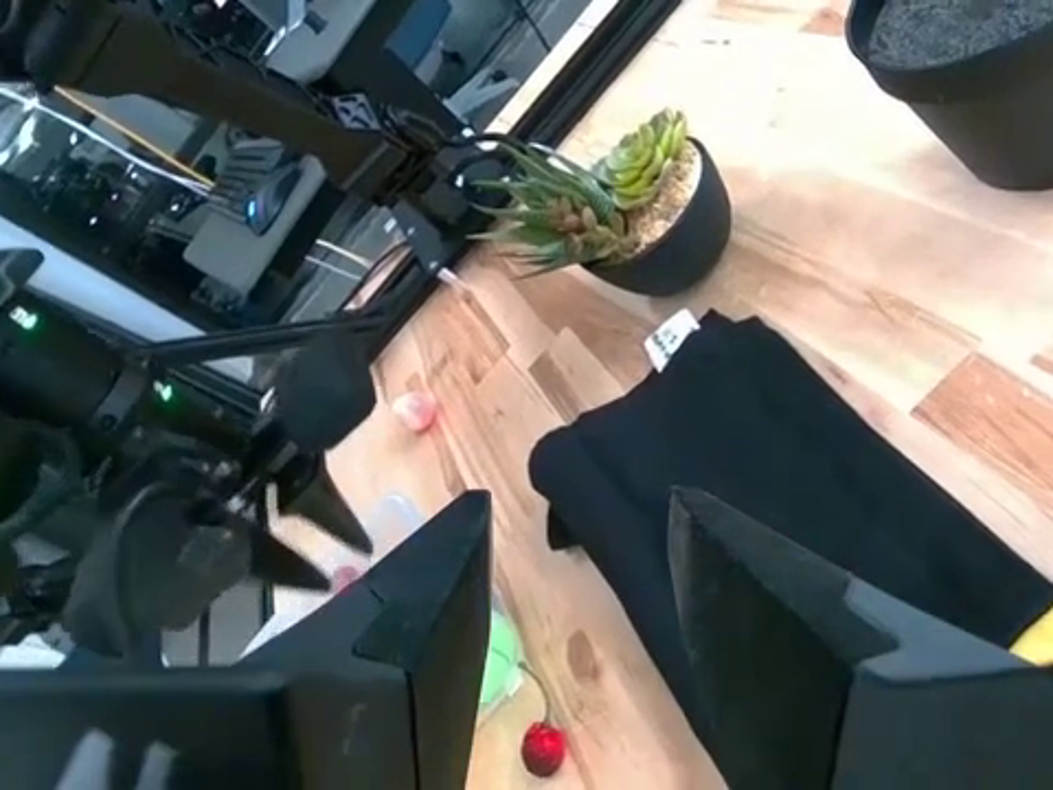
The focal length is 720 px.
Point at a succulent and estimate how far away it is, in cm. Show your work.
Location: (632, 167)
Endpoints: (613, 196), (684, 117)
Size in the image = √((684 − 613)² + (196 − 117)²) = 106 px
True size ≈ 6.1 cm
Distance from the camera = focal length × true size ÷ size in the image = 720 × 6.1 ÷ 106 = 41.4 cm
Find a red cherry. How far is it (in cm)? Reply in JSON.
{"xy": [545, 742], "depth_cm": 34.6}
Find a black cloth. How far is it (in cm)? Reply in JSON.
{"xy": [731, 426], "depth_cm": 36.5}
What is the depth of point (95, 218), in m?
3.282
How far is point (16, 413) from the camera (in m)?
0.224
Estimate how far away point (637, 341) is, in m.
0.465
